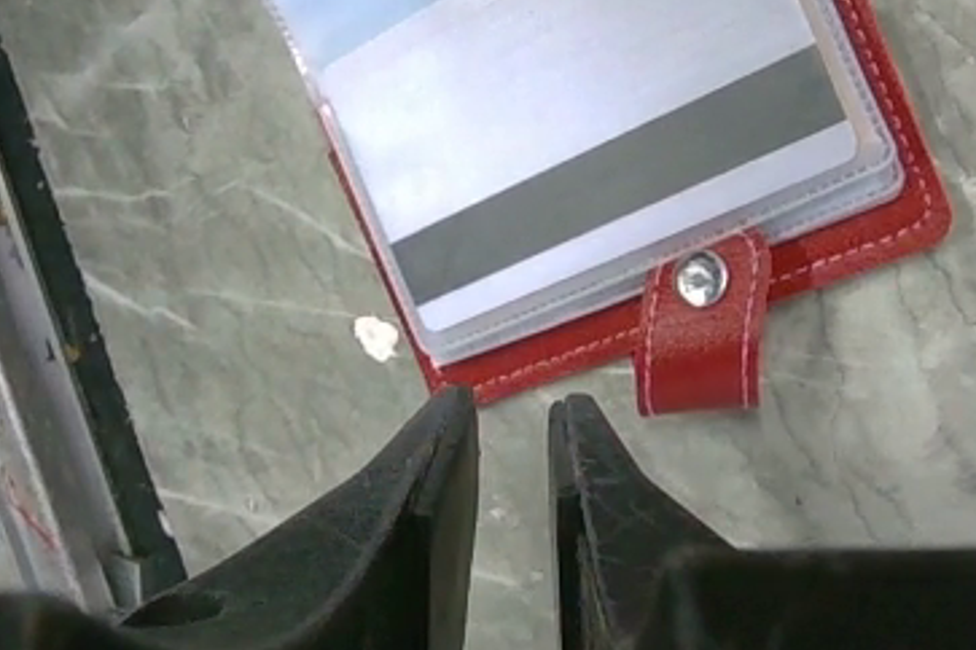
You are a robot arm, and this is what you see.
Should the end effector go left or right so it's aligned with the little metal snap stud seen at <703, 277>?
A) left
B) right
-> B)
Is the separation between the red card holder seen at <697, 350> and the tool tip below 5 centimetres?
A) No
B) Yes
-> B)
